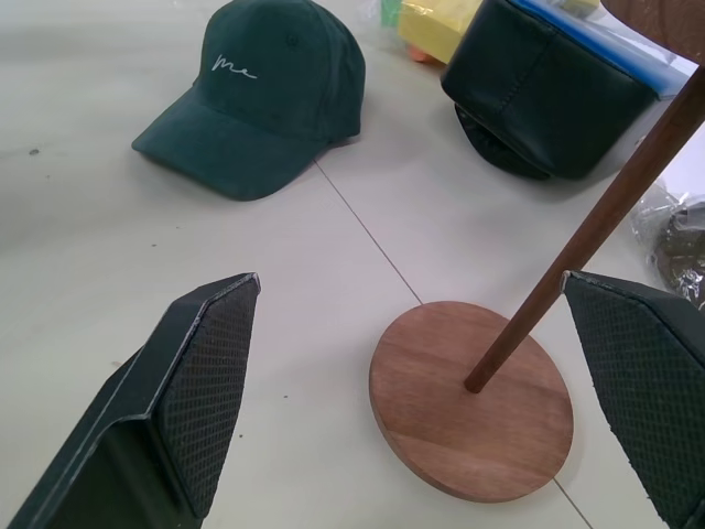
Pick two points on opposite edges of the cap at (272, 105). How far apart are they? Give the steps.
Actual size ≈ 14.4 cm
Edge pixels: (202, 61), (331, 142)
Size in the image = sqrt((331 - 202)^2 + (142 - 61)^2) = 152 px
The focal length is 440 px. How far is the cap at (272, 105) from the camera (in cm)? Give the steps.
Distance = focal length * actual size / size in the image = 440 * 14.4 / 152 = 41.7 cm
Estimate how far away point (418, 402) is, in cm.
28.1
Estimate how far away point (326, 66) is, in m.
0.425
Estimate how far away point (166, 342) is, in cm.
6.8
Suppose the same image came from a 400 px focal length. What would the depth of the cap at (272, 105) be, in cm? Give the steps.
Distance = focal length * actual size / size in the image = 400 * 14.4 / 152 = 37.9 cm
